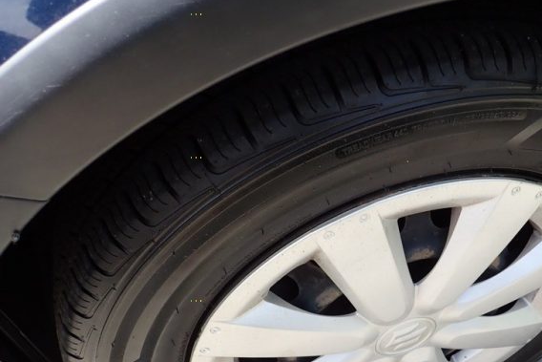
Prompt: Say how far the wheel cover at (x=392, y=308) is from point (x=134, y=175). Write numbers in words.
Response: Thirty centimetres

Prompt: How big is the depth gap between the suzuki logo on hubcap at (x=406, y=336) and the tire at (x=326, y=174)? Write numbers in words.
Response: Twenty centimetres

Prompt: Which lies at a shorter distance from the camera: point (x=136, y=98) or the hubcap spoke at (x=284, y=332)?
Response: Point (x=136, y=98)

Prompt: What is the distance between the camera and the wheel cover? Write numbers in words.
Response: One hundred one centimetres

